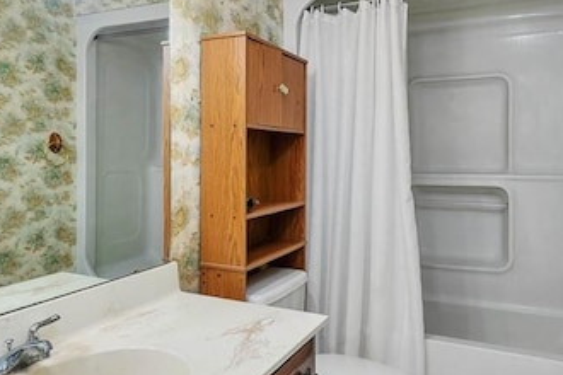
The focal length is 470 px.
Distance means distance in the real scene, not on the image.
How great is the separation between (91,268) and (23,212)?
0.82ft

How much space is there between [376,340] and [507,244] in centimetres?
104

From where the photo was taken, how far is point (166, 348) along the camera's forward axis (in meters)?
1.05

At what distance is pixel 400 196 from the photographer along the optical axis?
6.56 ft

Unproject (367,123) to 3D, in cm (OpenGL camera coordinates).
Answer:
(38, 29, -206)

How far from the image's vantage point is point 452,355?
76.6 inches

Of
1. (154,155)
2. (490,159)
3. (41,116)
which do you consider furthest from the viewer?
(490,159)

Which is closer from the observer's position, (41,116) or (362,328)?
(41,116)

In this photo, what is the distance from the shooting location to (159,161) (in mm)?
1490

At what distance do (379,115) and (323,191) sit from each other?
0.43 metres

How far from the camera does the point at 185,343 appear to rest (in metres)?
1.08

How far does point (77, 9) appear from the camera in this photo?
1180 millimetres

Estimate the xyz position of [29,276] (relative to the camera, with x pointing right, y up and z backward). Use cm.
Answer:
(-60, -21, -111)

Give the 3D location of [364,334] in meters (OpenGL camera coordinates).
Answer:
(0.36, -0.65, -2.09)

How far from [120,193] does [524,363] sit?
163 cm

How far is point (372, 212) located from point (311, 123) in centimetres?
51

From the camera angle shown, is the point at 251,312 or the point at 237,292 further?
the point at 237,292

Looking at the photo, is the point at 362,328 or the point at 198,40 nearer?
the point at 198,40

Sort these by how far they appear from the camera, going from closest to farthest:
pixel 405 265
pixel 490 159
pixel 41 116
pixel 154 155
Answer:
1. pixel 41 116
2. pixel 154 155
3. pixel 405 265
4. pixel 490 159

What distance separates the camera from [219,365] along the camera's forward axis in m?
0.96

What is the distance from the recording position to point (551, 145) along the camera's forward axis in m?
2.44

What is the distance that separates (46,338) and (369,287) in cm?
137

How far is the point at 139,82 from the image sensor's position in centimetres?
140
